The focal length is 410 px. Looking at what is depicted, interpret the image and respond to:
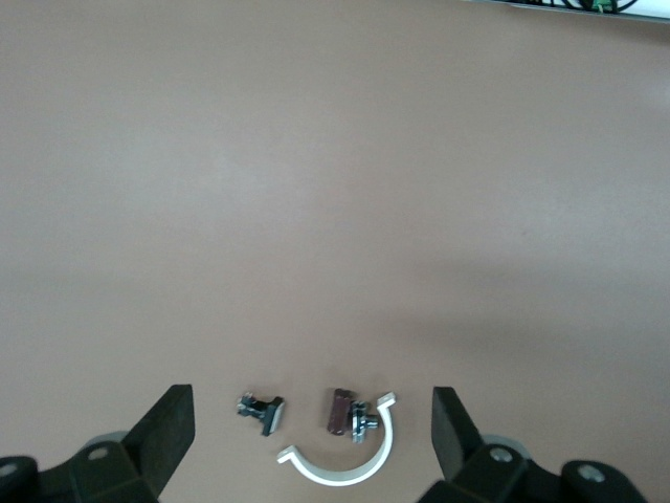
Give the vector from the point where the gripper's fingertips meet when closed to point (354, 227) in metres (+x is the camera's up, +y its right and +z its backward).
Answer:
(0.103, 0.034, -0.426)

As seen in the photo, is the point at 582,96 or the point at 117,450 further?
the point at 582,96

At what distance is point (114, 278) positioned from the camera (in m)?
0.607

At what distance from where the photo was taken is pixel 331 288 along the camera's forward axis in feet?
1.967

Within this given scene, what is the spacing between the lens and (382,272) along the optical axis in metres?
0.595

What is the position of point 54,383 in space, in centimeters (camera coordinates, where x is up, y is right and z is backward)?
(-19.7, -44.0, -62.4)

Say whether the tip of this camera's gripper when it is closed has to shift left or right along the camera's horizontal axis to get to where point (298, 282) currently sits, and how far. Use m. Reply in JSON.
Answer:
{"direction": "left", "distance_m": 0.048}

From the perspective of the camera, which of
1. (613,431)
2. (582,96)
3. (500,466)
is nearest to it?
(500,466)

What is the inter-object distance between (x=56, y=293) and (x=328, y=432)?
18.31 inches

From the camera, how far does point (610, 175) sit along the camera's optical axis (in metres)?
0.573

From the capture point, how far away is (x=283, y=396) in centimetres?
61.7

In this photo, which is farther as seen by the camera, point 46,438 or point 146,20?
point 46,438

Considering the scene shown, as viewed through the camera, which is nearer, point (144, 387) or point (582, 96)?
point (582, 96)

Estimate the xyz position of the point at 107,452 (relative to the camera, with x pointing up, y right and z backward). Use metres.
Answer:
(-0.051, -0.060, -0.105)

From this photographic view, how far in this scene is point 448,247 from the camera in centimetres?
58.9

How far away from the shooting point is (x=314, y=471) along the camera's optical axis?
24.32 inches

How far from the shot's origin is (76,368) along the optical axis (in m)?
0.621

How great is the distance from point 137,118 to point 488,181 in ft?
1.684

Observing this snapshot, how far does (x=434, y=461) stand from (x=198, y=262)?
470 mm

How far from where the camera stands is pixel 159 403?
0.450 feet

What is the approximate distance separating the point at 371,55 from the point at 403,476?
0.628m

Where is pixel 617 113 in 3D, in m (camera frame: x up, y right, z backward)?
(0.200, 0.392, -0.565)

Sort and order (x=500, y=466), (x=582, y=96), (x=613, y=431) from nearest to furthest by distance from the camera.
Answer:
(x=500, y=466)
(x=582, y=96)
(x=613, y=431)

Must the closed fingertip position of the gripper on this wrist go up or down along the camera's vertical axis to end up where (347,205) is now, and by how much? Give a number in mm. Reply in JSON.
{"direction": "up", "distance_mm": 135}

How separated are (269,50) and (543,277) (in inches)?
20.11

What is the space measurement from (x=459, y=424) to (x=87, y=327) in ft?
2.132

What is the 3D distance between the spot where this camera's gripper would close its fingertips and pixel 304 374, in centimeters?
46.6
